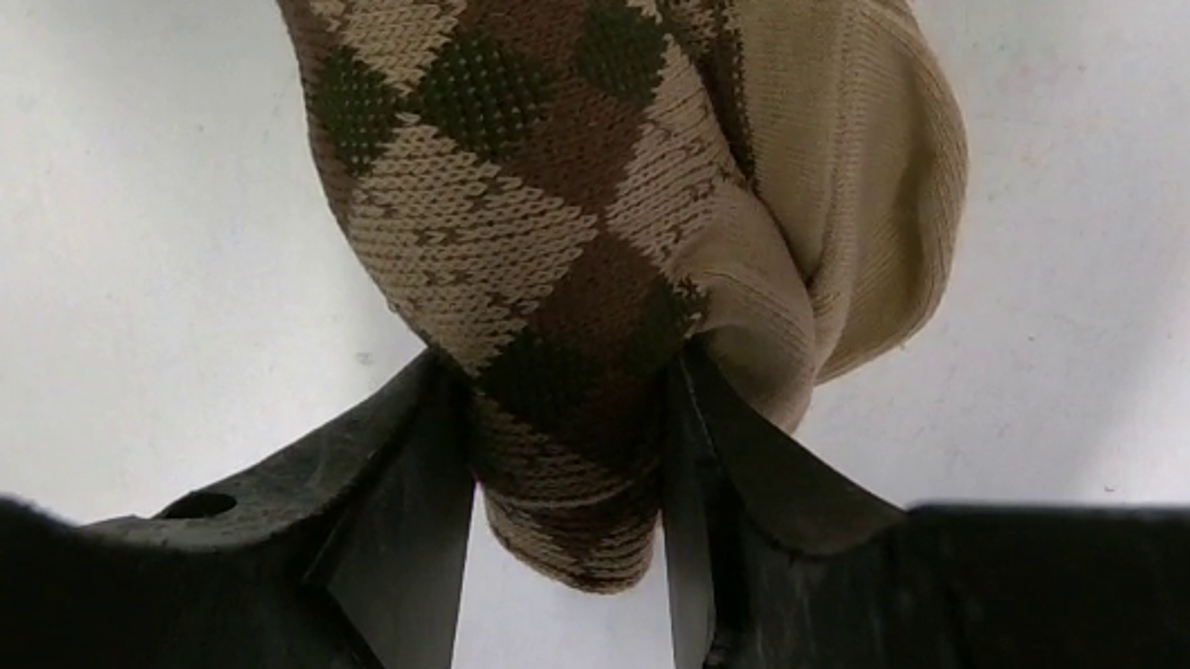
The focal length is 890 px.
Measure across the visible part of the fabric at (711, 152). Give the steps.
True size ≈ 8.2 cm
Edge pixels: (399, 310), (926, 44)
Size in the image = √((926 − 399)² + (310 − 44)²) = 590 px
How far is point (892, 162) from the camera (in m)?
0.134
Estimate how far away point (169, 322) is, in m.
0.190
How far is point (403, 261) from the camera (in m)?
0.109
